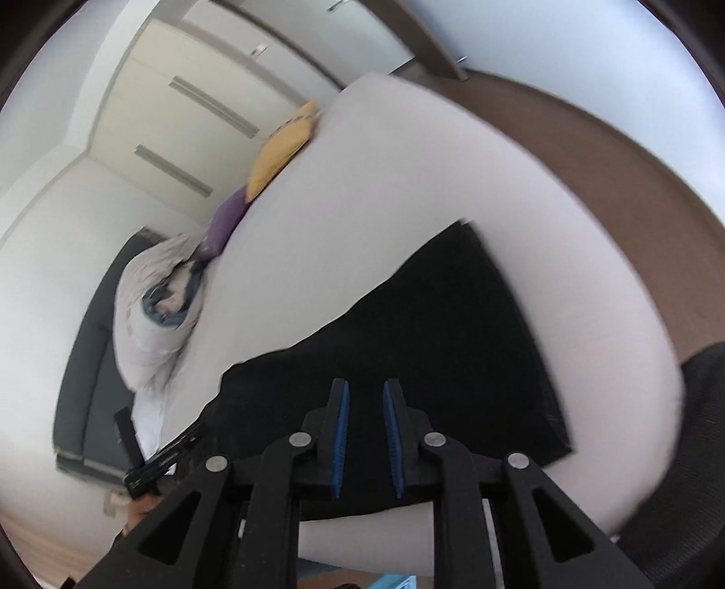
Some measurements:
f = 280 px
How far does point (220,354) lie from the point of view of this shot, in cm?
57.8 cm
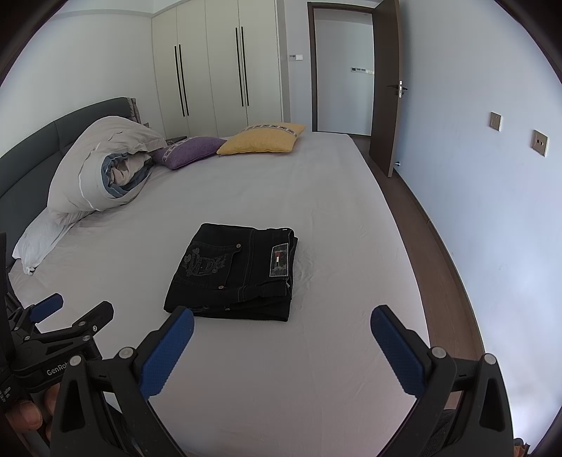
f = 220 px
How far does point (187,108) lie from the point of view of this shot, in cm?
212.7 cm
